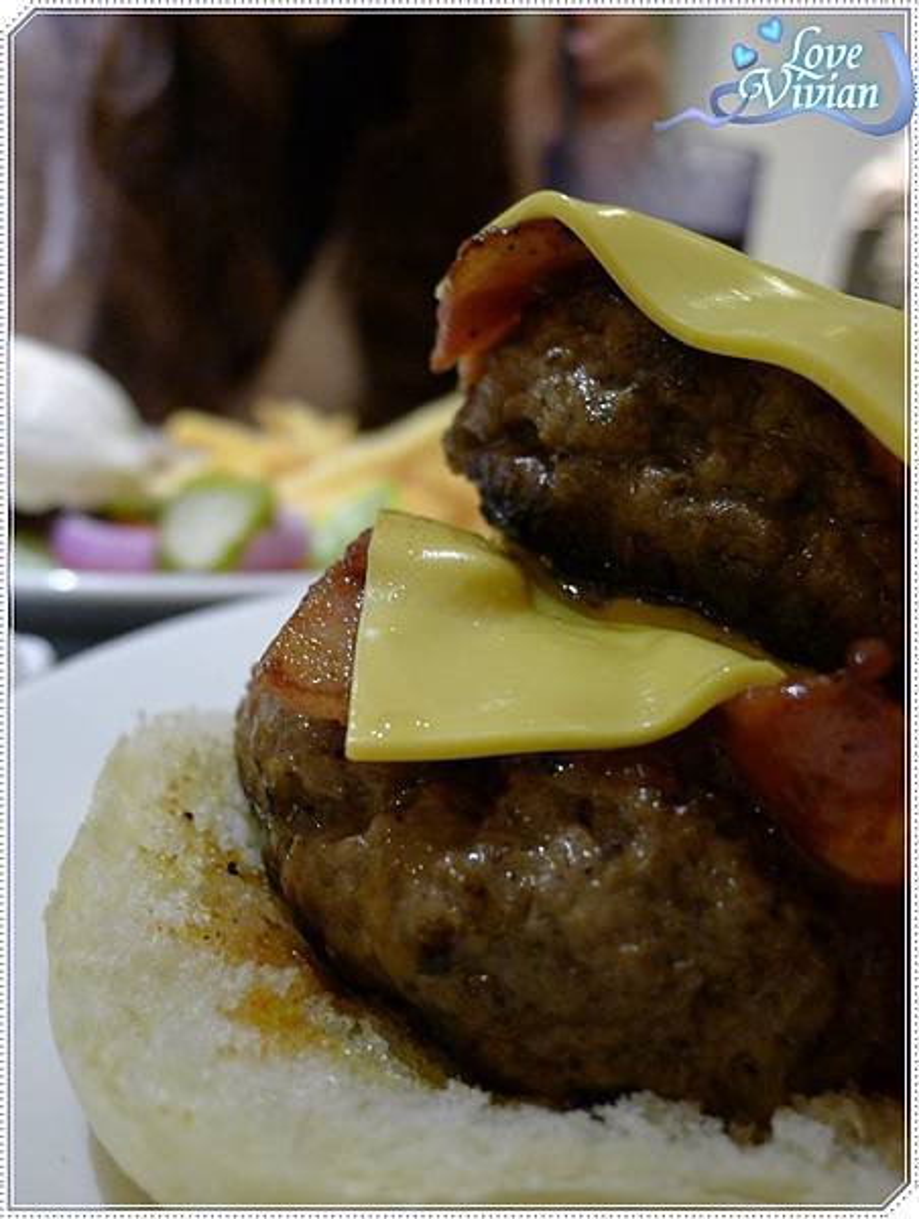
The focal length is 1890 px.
Question: Say the depth of the burger at <545, 779>. Give it in m. Round it. Return JSON.
Answer: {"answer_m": 0.23}

Question: please estimate depth for the bottom beef patty at <562, 903>
Give it in m. Round it. Return JSON.
Answer: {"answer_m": 0.22}

